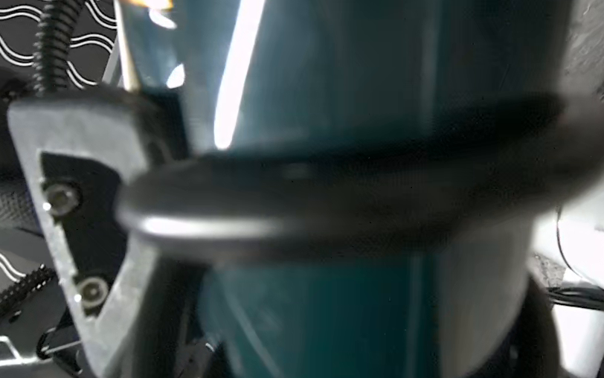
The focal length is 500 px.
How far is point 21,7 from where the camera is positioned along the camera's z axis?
27.20 inches

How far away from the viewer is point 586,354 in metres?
0.252

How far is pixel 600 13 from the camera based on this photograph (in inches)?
14.54

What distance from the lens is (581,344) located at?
0.253 m

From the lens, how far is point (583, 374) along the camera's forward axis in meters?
0.253
